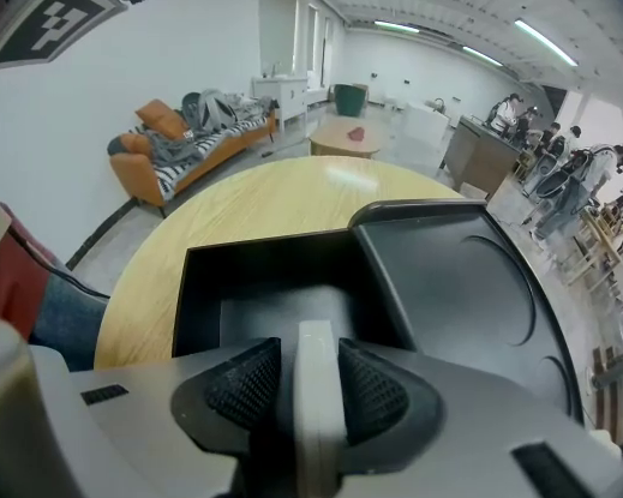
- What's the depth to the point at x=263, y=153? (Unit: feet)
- 7.0 feet
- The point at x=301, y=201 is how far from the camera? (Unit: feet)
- 0.8 feet
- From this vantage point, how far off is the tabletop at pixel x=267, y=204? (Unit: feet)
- 0.8 feet
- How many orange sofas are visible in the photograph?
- There is one orange sofa visible.
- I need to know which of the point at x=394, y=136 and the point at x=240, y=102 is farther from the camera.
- the point at x=394, y=136
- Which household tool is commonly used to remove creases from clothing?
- A clothes iron
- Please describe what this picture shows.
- A gripper holds a pale, elongated object over an open black container on a round table, with a sofa, other furniture and several people in the bright room beyond.
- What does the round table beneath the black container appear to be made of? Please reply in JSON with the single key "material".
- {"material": "wood"}
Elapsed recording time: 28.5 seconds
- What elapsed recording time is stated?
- 28.5 seconds
